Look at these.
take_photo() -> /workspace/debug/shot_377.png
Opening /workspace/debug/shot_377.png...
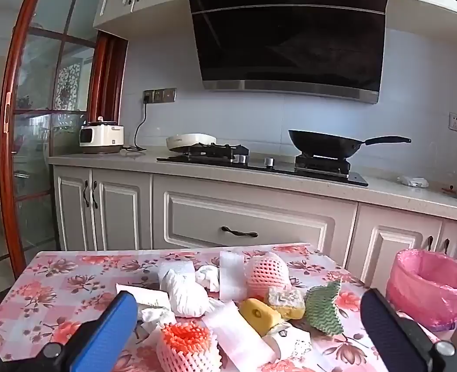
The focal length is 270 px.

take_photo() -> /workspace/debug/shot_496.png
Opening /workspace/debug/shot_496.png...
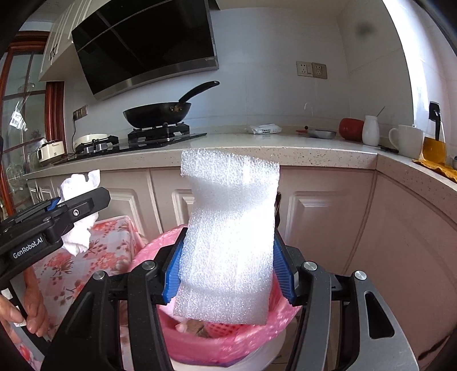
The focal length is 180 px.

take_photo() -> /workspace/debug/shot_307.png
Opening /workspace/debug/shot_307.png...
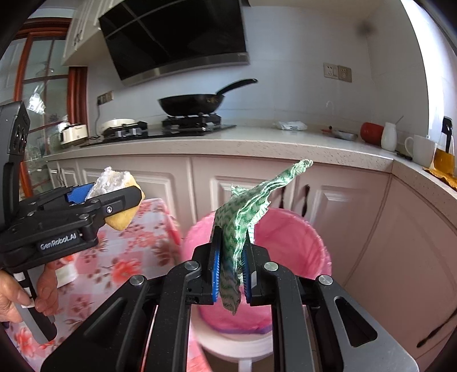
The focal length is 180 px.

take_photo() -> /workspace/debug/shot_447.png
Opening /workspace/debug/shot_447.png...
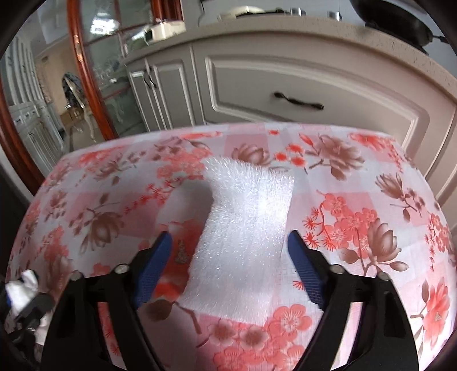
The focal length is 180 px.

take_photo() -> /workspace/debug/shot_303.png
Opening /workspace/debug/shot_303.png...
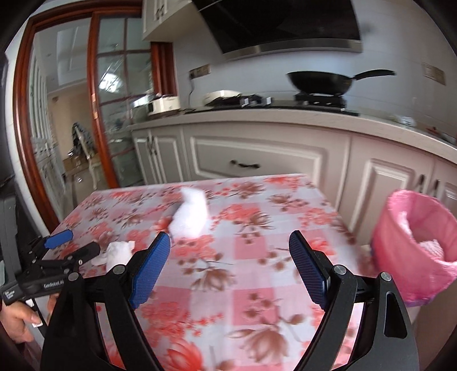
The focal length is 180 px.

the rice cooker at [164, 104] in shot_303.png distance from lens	126.4 cm
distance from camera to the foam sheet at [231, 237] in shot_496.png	9.2 cm
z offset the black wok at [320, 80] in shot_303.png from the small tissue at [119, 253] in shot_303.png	27.0 cm
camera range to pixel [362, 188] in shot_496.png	34.9 cm
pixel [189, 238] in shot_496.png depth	9.4 cm
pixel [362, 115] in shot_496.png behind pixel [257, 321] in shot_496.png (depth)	55.4 cm
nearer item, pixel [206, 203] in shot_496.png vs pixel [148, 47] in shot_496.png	pixel [206, 203] in shot_496.png
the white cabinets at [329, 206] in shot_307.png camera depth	43.7 cm
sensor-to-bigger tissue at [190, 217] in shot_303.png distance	32.5 cm
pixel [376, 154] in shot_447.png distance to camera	19.7 cm
